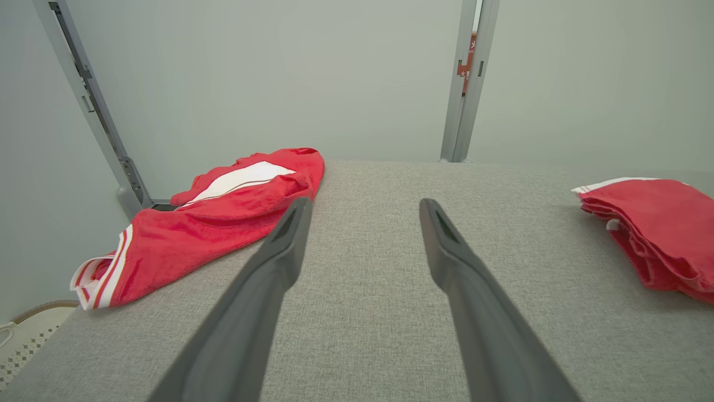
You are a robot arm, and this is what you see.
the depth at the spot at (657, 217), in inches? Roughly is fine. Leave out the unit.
9
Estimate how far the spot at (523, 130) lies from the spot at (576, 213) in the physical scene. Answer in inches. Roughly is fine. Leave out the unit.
19
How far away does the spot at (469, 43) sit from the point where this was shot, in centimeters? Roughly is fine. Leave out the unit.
63
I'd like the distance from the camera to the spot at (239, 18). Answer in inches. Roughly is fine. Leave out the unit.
25
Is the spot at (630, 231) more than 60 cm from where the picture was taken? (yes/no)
no
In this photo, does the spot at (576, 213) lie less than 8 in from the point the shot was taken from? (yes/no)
no
